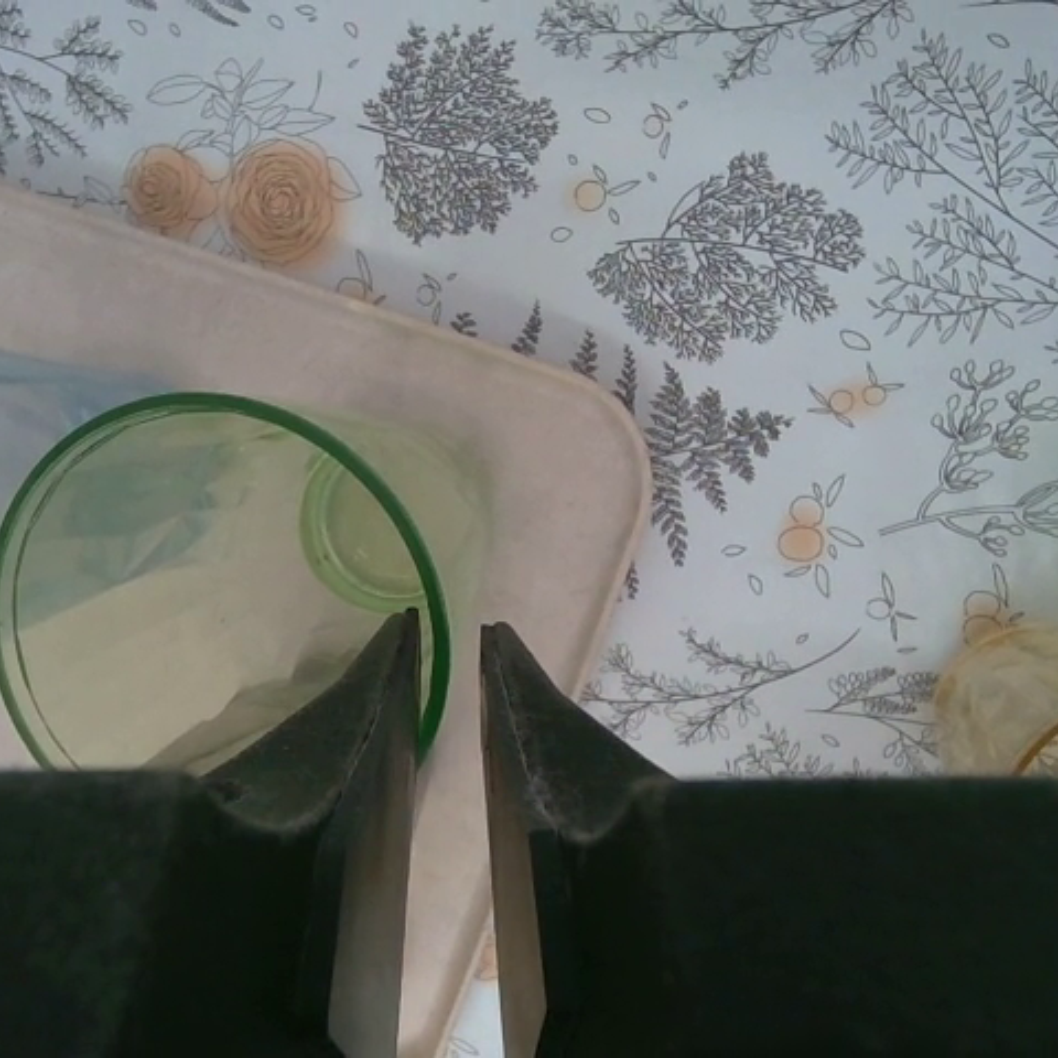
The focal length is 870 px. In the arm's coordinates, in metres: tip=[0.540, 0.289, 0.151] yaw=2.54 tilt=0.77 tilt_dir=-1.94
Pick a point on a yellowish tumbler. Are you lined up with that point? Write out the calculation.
Yellowish tumbler: at (1050, 699)
Going straight down, the gripper lands at: (544, 538)
Error right in the picture ~ 0.121 m
Error up in the picture ~ -0.025 m
Picture right, in the arm's axes = (cos(yaw), sin(yaw)) = (cos(2.54), sin(2.54)) = (-0.824, 0.566)
Picture up, in the arm's axes = (-sin(yaw), cos(yaw)) = (-0.566, -0.824)
Move = error right * picture right + error up * picture up = 0.121 * (-0.824, 0.566) + (-0.025) * (-0.566, -0.824) = (-0.086, 0.089) m
Goal = tip + move = (0.540, 0.289) + (-0.086, 0.089) = (0.454, 0.378) m
Length of the move = sqrt((-0.086)**2 + 0.089**2) = 0.124 m
Lined up (within 0.02 m)? 0.124 >= 0.02, so no
